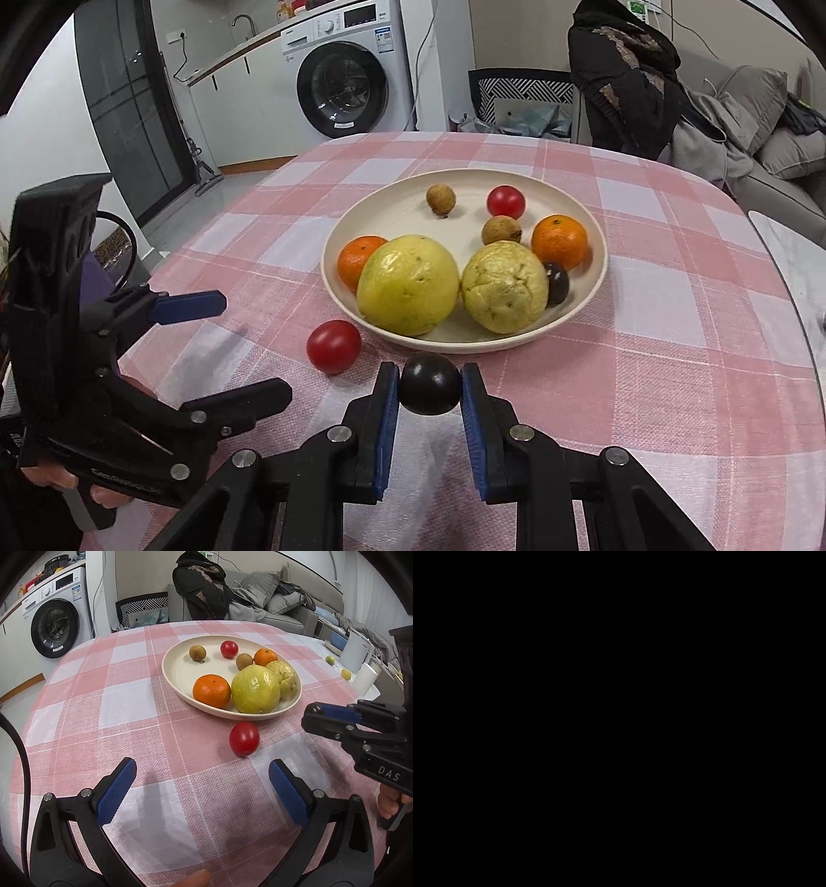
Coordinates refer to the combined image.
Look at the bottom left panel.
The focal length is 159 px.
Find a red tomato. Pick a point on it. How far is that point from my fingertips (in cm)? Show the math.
Where the fingertips would meet: pixel (202, 754), depth ≈ 13.1 cm
Red tomato: pixel (244, 738), depth ≈ 13.0 cm
Ahead = object depth - fingertip depth = 13.0 - 13.1 = -0.1 cm
Right of the fingertips ≈ 3.5 cm
Down from the fingertips ≈ -1.3 cm
Straight-line distance = √(ahead² + right² + down²) = √((-0.1)² + 3.5² + (-1.3)²) = 3.7 cm
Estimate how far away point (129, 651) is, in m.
0.275
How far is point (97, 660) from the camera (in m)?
0.252
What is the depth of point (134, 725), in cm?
16.1
